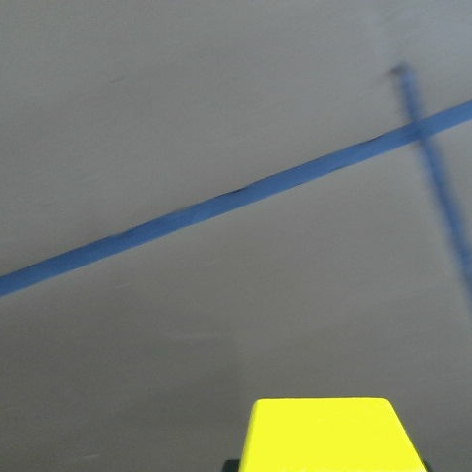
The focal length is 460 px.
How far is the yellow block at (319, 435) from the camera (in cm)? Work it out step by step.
Real size ≈ 4.9 cm
Edges: (247, 435), (406, 435)
Size in the image = 406 - 247 = 159 px
Distance = focal length * real size / size in the image = 460 * 4.9 / 159 = 14.2 cm
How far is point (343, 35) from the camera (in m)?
0.275
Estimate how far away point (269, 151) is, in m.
0.269
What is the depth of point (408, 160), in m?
0.277
